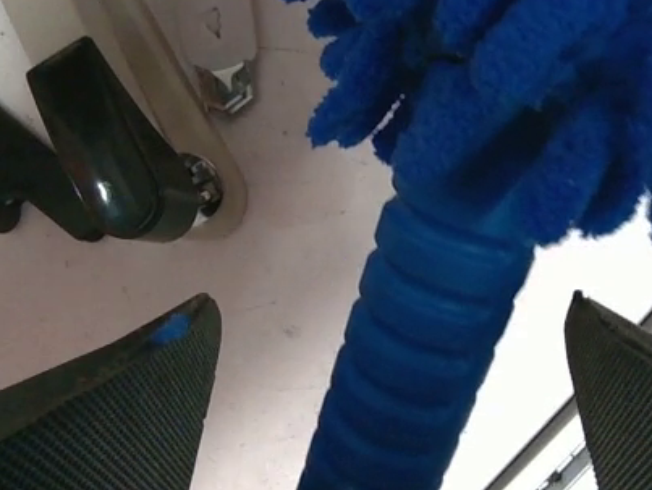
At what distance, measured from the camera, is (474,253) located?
93 mm

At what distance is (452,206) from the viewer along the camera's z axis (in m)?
0.092

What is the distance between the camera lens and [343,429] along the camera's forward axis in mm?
107

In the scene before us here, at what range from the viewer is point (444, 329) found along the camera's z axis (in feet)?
0.320

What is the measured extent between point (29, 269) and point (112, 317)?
4.1 centimetres

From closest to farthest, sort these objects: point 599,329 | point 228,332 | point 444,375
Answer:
point 444,375 → point 599,329 → point 228,332

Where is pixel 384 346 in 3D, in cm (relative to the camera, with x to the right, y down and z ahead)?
(0.9, 1.6, 10.2)

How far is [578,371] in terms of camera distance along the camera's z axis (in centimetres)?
13.5

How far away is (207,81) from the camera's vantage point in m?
0.245

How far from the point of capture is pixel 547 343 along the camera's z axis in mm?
240

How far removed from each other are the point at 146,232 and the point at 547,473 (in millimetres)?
179

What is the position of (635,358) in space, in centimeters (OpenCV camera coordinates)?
(5.2, 1.9, 10.2)

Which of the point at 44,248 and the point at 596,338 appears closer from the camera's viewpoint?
the point at 596,338

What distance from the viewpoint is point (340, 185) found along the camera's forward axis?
247 millimetres

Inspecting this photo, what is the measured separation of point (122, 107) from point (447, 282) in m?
0.143

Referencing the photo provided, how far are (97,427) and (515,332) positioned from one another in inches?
7.19

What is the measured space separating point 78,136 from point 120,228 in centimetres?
3.1

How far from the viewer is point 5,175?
0.263 meters

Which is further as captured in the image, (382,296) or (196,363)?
(196,363)

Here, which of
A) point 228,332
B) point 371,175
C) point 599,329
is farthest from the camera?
point 228,332

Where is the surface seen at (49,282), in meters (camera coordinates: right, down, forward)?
(-0.115, 0.015, 0.281)

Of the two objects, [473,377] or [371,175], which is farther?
[371,175]

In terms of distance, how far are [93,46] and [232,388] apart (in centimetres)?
14.3
